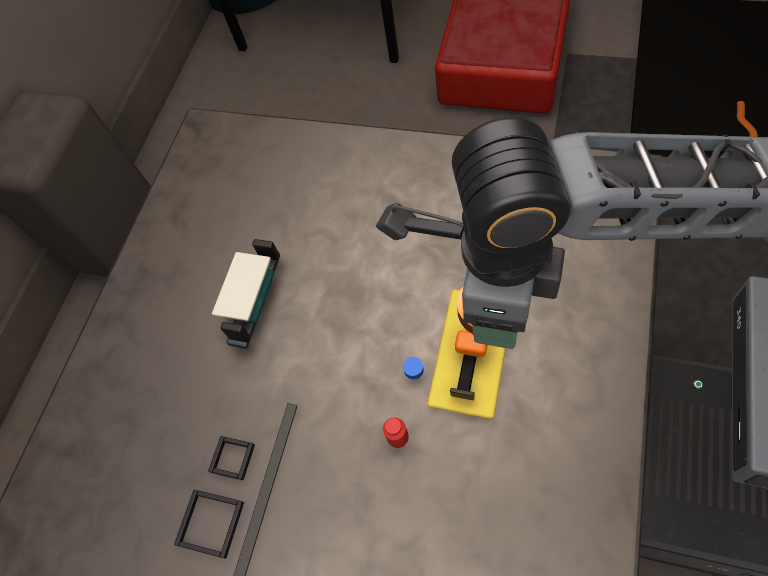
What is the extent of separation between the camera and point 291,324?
115.5 centimetres

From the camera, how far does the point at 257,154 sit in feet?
4.438

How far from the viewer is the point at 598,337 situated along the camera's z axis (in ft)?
3.509

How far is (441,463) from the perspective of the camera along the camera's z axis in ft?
3.304

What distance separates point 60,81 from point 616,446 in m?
1.973

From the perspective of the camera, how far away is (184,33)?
2632mm

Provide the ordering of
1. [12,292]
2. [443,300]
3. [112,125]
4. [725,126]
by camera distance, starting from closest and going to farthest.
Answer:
[443,300] < [12,292] < [725,126] < [112,125]

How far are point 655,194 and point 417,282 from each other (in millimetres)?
743

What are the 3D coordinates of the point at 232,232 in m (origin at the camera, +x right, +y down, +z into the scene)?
(-0.300, -0.110, 1.267)

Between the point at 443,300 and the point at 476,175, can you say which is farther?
the point at 443,300

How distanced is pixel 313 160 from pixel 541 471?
0.753 metres

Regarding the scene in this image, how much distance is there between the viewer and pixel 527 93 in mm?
2208

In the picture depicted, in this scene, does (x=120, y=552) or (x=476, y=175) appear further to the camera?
(x=120, y=552)

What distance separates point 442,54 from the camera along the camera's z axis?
7.268 feet

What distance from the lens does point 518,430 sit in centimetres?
101.5

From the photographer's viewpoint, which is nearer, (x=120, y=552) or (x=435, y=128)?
(x=120, y=552)

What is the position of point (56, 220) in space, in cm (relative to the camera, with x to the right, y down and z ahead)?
(-95.2, -19.6, 185.9)

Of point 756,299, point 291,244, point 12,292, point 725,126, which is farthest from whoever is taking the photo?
point 725,126

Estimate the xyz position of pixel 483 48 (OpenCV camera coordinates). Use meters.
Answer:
(0.342, -0.823, 2.196)

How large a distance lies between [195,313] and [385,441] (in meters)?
0.436

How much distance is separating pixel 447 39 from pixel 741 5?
1.138 metres

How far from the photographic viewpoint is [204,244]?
4.141ft

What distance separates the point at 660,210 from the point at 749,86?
216.4cm
